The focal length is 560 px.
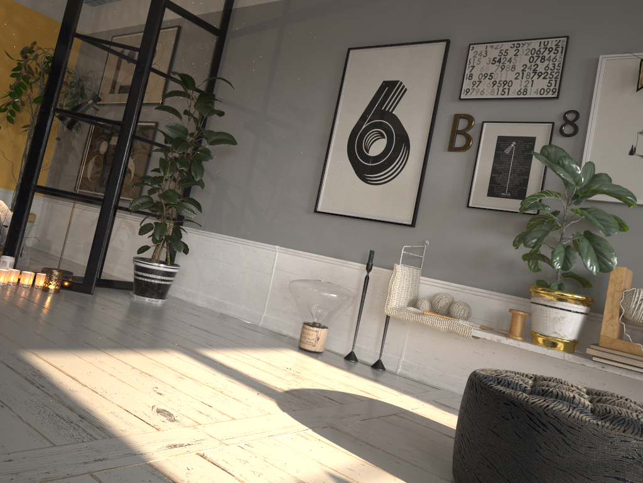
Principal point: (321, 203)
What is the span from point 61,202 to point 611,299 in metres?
3.43

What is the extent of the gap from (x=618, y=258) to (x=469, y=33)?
1.65 metres

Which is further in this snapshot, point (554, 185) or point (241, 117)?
point (241, 117)

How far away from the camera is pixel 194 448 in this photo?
1.56 metres

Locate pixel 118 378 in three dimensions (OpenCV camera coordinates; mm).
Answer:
(-754, 651, 2063)

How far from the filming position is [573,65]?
309 cm

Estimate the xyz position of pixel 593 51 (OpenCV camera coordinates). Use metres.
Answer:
(1.49, -0.83, 3.04)

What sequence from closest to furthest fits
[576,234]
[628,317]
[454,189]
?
[628,317] → [576,234] → [454,189]

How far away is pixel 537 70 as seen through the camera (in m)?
3.19

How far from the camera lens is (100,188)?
3896 millimetres

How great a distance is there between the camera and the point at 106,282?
4.38 meters

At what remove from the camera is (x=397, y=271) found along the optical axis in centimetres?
316

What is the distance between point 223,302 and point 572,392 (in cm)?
309

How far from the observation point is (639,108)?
283cm

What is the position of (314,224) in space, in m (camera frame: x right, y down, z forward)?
(-0.05, 0.15, 3.99)

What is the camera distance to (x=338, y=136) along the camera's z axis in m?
3.99

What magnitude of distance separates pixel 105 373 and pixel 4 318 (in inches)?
35.1

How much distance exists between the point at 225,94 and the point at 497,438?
3982 millimetres

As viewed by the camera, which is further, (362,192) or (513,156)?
(362,192)

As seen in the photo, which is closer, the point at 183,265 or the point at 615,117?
the point at 615,117

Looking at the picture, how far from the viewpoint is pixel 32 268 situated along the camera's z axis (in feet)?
12.5

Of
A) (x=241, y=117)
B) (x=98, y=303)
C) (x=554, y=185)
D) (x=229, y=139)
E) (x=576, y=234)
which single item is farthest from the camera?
(x=241, y=117)

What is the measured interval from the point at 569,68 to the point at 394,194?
4.11 feet
